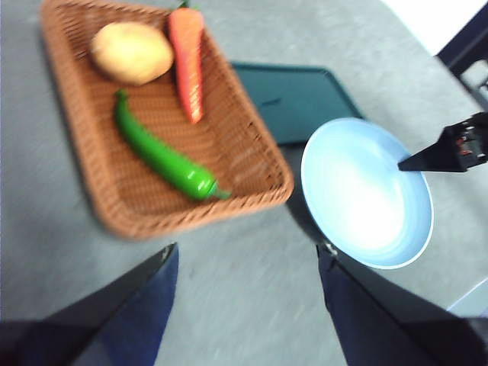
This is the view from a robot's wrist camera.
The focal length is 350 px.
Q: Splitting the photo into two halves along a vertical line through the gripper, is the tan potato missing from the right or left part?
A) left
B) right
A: B
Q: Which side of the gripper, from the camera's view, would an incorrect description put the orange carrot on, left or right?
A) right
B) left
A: A
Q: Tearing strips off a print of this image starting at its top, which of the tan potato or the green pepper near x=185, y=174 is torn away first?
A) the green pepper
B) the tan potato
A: B
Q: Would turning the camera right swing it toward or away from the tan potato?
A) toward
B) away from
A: B
